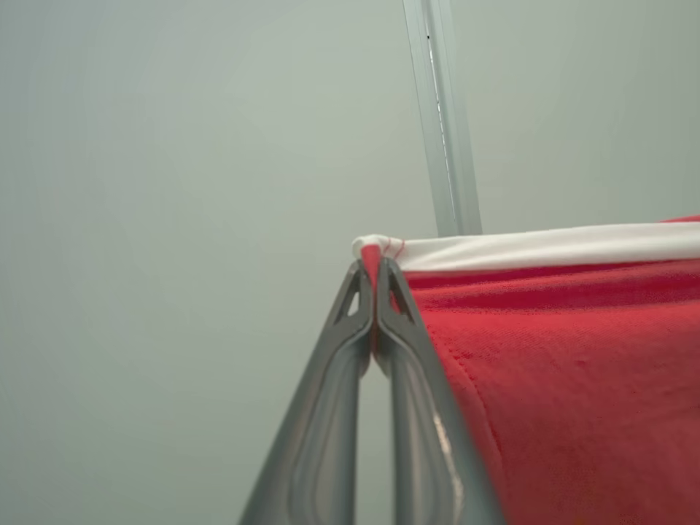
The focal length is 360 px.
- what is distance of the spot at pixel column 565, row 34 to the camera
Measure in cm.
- 45.6cm
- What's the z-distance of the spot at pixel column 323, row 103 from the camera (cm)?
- 39.3cm
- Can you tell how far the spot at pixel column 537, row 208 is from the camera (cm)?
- 46.7cm
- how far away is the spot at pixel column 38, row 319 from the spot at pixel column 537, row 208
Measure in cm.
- 63.7cm
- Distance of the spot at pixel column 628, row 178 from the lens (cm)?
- 48.7cm
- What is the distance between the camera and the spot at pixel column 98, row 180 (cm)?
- 37.9cm
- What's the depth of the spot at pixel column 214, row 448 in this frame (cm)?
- 47.6cm
